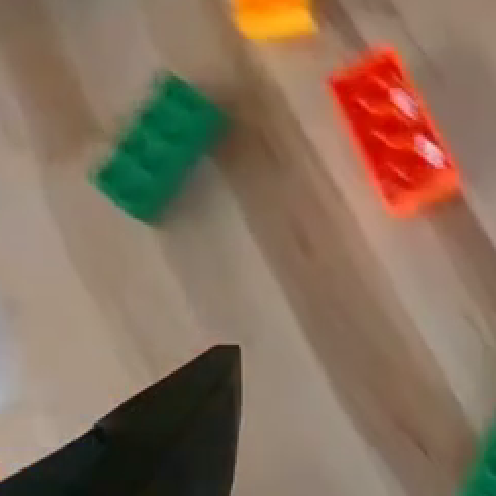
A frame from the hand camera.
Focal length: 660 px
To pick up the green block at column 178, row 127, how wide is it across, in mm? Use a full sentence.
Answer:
Measured across, the green block at column 178, row 127 comes to 33 mm.
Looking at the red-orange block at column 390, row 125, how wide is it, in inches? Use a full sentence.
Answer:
To fit around the red-orange block at column 390, row 125, the fingers should spread 1.2 in.
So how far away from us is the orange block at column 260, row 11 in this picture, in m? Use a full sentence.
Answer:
The orange block at column 260, row 11 sits 0.289 m from the camera.
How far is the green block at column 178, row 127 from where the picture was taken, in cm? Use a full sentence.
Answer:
In camera coordinates, the green block at column 178, row 127 has a depth of 29.3 cm.
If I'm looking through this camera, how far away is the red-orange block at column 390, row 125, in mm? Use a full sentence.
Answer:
Relative to the camera, the red-orange block at column 390, row 125 sits at a depth of 265 mm.
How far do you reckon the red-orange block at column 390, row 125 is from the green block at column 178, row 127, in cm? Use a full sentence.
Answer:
distance from the red-orange block at column 390, row 125 to the green block at column 178, row 127 is roughly 9.6 cm
